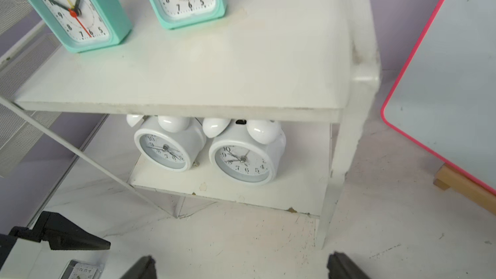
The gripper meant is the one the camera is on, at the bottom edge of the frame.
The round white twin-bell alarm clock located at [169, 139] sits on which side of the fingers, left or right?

left

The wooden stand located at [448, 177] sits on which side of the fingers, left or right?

right

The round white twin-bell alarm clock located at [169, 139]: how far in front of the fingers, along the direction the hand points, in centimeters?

17.2 centimeters

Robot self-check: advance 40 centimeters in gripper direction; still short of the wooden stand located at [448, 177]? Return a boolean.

false

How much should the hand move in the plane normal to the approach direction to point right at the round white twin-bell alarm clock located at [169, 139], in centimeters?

left 8.5 centimeters; down 2.9 centimeters

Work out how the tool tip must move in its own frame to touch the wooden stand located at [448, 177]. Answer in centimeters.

right 32.3 centimeters; down 11.8 centimeters; forward 22.7 centimeters

